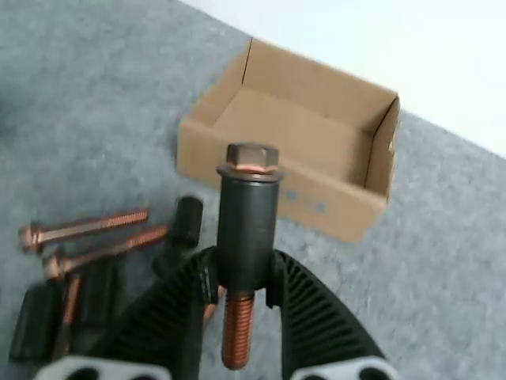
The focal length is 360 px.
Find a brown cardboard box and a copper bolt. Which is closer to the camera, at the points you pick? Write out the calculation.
Brown cardboard box: pixel (329, 120), depth: about 36.1 cm
Copper bolt: pixel (34, 235), depth: about 21.0 cm
Depths: 21.0 < 36.1
Closer to the camera: copper bolt
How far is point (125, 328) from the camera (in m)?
0.083
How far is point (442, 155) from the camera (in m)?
0.370
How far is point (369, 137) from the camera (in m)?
0.359
